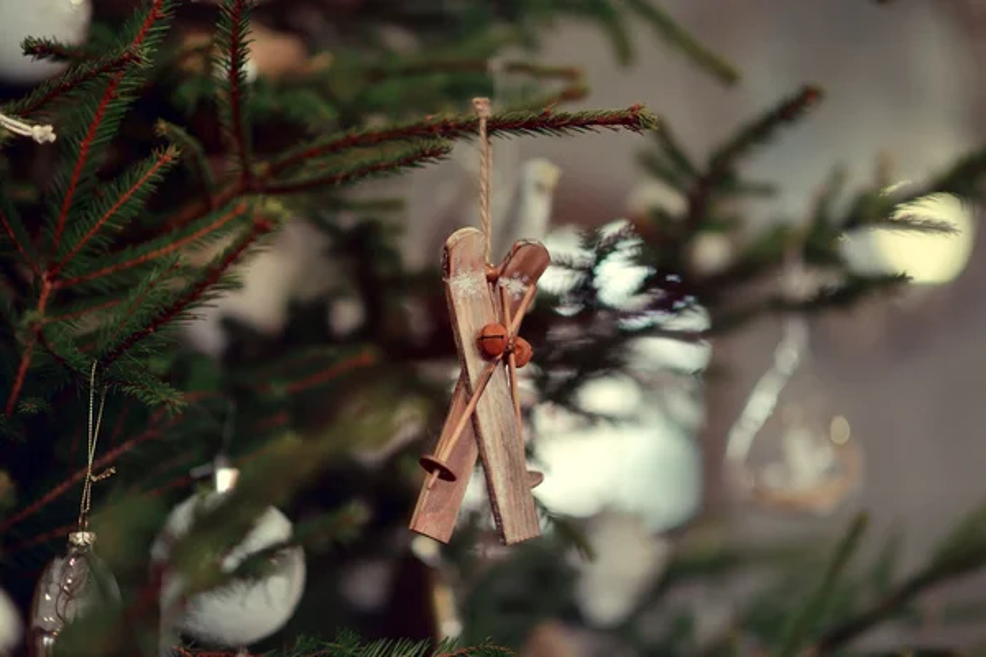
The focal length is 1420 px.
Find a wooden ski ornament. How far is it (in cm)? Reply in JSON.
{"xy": [460, 426], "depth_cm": 44.1}
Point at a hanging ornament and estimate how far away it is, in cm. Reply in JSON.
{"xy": [483, 375], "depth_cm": 44.9}
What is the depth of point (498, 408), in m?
0.45
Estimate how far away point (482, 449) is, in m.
0.45
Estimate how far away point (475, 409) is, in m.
0.45
